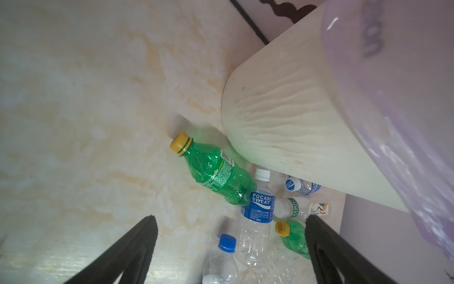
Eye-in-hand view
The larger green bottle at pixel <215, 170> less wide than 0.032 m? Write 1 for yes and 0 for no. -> 0
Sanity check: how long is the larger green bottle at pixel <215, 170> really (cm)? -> About 16.2 cm.
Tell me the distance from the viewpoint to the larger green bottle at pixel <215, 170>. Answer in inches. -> About 9.4 in.
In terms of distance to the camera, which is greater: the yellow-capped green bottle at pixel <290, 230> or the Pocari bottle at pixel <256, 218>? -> The yellow-capped green bottle.
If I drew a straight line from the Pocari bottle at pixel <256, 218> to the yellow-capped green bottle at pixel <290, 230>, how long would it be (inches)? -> About 5.1 in.
